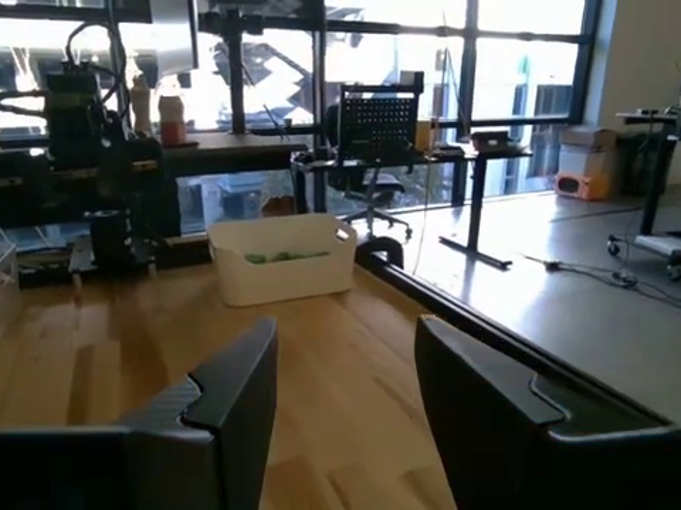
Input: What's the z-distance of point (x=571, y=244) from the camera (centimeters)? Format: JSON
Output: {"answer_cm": 375.1}
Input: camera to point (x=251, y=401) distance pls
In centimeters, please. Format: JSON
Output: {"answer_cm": 7.5}
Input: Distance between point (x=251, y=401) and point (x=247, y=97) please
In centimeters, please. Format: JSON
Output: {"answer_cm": 389.3}
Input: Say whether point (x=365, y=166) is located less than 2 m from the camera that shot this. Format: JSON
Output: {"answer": false}
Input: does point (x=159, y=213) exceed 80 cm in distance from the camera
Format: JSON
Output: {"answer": true}
